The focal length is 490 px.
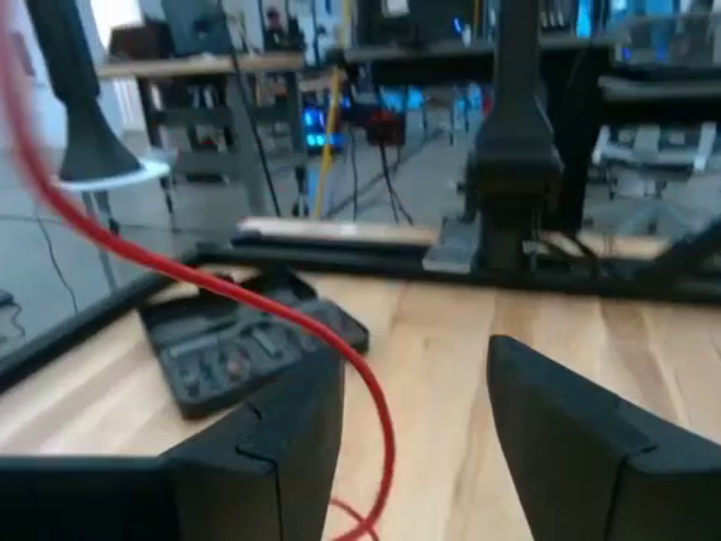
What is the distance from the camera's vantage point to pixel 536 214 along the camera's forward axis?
0.480 metres

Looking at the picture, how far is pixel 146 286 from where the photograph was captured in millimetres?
533

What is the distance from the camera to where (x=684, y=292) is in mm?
441

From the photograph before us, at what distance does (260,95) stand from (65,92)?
1735 mm

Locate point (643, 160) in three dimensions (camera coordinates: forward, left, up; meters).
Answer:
(2.290, -1.367, 0.533)

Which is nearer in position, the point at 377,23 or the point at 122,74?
the point at 377,23

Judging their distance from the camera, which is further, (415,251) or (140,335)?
(415,251)

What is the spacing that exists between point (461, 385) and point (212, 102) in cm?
340.3

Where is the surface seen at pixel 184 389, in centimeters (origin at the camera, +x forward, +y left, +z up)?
(35.4, 12.7, -8.6)

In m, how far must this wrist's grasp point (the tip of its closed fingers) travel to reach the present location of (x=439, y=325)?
0.344

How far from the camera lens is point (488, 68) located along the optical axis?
2.581 feet

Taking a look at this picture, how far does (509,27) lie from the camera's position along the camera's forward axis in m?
0.425

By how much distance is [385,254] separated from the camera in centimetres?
57.4

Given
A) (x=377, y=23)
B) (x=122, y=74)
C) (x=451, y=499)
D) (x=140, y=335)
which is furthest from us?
(x=122, y=74)

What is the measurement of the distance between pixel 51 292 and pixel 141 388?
2405mm

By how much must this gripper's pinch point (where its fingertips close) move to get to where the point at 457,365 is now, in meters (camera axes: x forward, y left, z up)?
(0.279, -0.064, -0.057)

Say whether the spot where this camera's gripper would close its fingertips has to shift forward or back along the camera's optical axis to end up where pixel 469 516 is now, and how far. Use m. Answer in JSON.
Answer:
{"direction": "forward", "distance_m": 0.152}

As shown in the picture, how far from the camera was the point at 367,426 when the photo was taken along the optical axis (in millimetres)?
332

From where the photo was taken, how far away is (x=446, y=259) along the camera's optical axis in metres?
0.527

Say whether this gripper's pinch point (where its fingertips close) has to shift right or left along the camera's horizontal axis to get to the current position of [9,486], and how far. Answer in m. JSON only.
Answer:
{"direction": "left", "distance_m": 0.038}

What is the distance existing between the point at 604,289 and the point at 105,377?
456 millimetres

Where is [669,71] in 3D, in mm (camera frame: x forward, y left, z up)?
(761, -497, 320)

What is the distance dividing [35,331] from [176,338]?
6.544 feet

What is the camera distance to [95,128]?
1.648m

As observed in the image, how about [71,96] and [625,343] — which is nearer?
[625,343]

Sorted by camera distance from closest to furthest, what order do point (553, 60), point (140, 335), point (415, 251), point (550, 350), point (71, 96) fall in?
1. point (550, 350)
2. point (140, 335)
3. point (415, 251)
4. point (553, 60)
5. point (71, 96)

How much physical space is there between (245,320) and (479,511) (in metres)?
0.256
